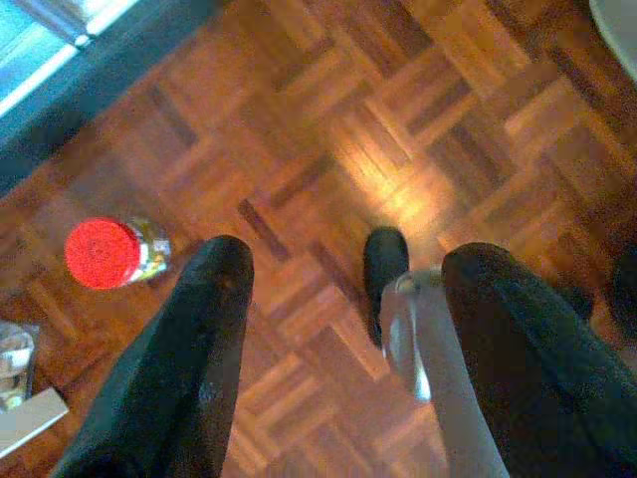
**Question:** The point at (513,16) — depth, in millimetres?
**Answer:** 624 millimetres

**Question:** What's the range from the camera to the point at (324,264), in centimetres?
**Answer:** 65.3 centimetres

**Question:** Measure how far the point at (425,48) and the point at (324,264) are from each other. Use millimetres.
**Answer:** 373 millimetres

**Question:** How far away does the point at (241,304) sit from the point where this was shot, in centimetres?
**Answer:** 8.6 centimetres

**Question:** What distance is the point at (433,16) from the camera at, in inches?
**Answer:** 24.7 inches

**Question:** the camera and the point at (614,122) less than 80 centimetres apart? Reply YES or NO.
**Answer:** YES

